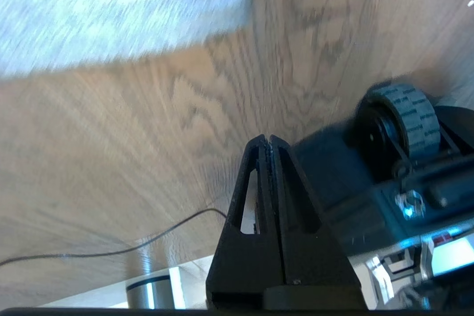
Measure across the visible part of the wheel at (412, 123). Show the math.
True size ≈ 12.9 cm
Edge pixels: (378, 88), (438, 150)
Apparent size = √((438 - 378)² + (150 - 88)²) = 86 px
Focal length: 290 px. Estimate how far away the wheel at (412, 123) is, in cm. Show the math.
Depth = focal length · true size / apparent size = 290 · 12.9 / 86 = 43.5 cm
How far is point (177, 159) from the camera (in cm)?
49.3
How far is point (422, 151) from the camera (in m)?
0.419
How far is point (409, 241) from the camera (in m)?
0.357
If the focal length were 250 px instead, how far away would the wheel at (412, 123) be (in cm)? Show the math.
Depth = focal length · true size / apparent size = 250 · 12.9 / 86 = 37.5 cm
